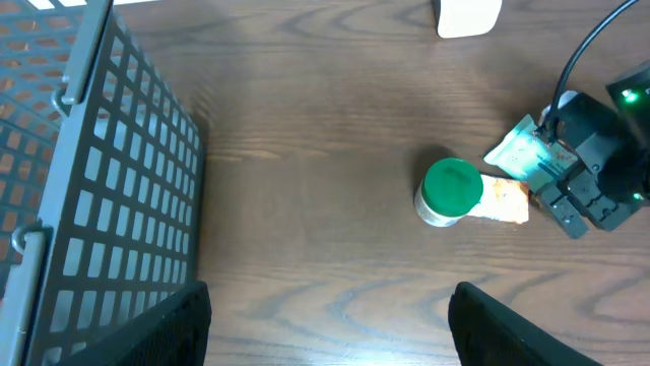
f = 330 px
the point at (626, 126) camera depth: 25.9 cm
the point at (176, 25) camera depth: 59.6 cm
the point at (171, 15) camera depth: 60.6 cm
the point at (255, 339) camera depth: 42.2 cm
the point at (338, 140) camera depth: 49.5 cm
